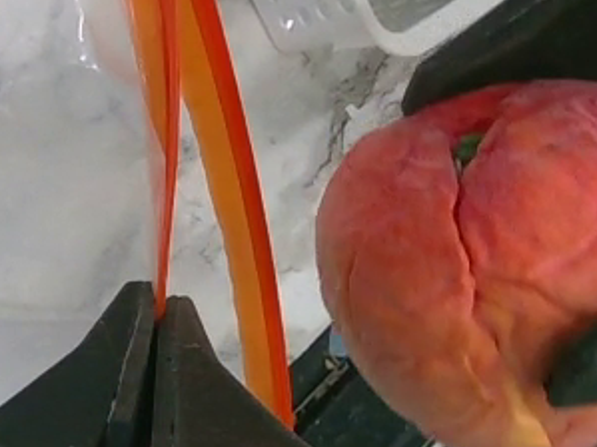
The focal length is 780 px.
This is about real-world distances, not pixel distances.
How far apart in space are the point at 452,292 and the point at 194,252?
239 millimetres

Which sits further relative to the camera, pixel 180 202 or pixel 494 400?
pixel 180 202

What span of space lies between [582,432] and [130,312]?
0.073m

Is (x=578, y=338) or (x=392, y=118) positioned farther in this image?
(x=392, y=118)

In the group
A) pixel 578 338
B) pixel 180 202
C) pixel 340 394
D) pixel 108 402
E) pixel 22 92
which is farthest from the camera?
pixel 340 394

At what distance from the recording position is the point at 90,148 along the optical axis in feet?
1.045

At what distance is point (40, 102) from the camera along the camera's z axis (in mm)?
307

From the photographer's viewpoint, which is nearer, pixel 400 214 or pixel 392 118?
pixel 400 214

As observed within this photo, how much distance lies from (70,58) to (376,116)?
0.505 feet

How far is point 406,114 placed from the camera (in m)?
0.144

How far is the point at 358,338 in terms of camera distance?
12.9 centimetres

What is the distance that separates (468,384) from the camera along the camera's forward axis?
4.80 inches

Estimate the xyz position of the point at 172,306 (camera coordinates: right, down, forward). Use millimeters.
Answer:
(-21, 14, 130)

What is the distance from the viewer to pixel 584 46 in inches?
5.57

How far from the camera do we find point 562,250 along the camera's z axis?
113 millimetres

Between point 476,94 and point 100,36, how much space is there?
0.726 feet

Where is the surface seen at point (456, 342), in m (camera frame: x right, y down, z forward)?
(0.023, 0.017, 0.119)

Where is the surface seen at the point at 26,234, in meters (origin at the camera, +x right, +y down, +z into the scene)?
(-0.110, 0.005, 0.307)

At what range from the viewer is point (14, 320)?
30.6 cm

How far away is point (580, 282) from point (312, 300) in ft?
0.882

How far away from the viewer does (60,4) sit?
30.9 cm

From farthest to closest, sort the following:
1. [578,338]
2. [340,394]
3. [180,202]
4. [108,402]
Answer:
[340,394], [180,202], [578,338], [108,402]

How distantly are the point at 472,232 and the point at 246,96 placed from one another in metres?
0.250
